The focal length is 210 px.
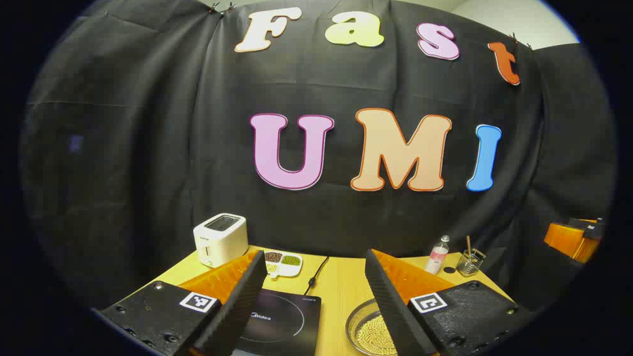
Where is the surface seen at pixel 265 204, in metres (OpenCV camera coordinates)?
(-0.189, 0.115, 0.730)

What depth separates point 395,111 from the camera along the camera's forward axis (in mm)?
596

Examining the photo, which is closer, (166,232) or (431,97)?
(431,97)

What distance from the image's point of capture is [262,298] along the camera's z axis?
1.354 ft

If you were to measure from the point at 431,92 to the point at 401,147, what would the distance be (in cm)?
26.0

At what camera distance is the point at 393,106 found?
0.595 metres

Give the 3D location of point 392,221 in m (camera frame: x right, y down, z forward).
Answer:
(0.274, 0.181, 0.680)

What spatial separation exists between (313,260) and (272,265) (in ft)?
0.507

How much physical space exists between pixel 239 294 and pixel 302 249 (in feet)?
2.302

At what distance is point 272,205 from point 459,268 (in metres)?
0.759

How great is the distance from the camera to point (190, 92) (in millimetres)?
658

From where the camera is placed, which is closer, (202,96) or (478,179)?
(478,179)

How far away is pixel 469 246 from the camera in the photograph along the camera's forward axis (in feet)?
1.759

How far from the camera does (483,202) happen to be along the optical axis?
595 mm

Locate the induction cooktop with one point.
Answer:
[282, 334]

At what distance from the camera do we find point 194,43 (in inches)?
22.56

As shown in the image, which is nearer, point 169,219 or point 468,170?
point 468,170

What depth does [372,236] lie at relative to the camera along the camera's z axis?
27.58 inches
